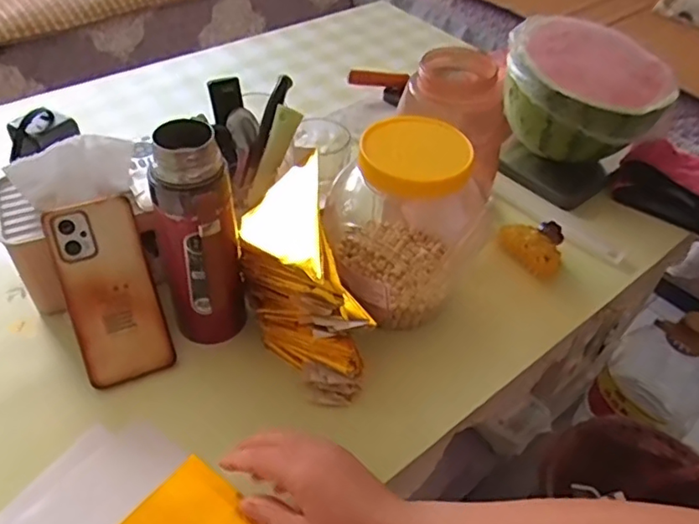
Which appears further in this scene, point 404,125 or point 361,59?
point 361,59

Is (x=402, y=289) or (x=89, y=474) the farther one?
(x=402, y=289)

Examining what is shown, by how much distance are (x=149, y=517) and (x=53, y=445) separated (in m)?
0.119

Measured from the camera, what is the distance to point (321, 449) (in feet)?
1.339

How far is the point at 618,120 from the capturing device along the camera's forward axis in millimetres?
670

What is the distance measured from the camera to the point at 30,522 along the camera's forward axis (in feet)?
1.455

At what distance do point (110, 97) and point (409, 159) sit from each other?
1.986 ft

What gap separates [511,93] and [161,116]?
0.497 m

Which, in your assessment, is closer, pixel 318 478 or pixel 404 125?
pixel 318 478

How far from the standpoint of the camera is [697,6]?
4.259 ft

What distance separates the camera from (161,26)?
1373mm

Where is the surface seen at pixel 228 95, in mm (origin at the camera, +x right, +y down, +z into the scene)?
(-127, -175, 617)

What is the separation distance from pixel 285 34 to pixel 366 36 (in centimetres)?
14.7

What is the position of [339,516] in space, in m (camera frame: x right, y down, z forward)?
(-0.007, 0.167, 0.384)

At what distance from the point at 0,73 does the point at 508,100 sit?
41.12 inches

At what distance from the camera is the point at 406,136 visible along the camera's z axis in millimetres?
506

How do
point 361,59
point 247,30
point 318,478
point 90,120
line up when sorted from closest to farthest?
point 318,478, point 90,120, point 361,59, point 247,30

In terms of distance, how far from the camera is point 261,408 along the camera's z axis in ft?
1.795

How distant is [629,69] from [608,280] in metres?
0.250

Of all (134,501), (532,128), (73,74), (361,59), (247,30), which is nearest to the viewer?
(134,501)

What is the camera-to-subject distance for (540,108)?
693 mm

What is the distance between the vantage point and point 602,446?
79.5cm

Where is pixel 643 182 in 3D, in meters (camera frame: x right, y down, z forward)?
(0.372, -0.101, 0.743)
